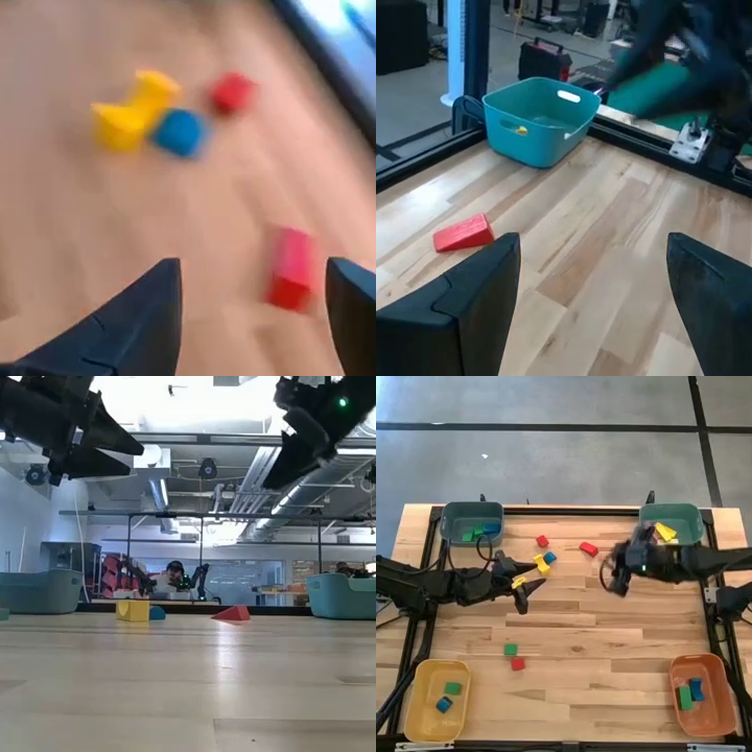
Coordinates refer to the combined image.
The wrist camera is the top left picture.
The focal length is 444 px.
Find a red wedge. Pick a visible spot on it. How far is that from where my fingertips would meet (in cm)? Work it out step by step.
Where the fingertips would meet: pixel (260, 276), depth ≈ 10.9 cm
Red wedge: pixel (289, 268), depth ≈ 30.7 cm
Ahead = object depth − fingertip depth = 30.7 − 10.9 = 19.8 cm
Right of the fingertips ≈ 3.9 cm
Down from the fingertips ≈ 2.8 cm
Distance = √(ahead² + right² + down²) = √(19.8² + 3.9² + 2.8²) = 20.4 cm
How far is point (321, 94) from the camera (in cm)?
43.4
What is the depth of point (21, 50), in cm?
36.3
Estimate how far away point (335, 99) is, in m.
0.436
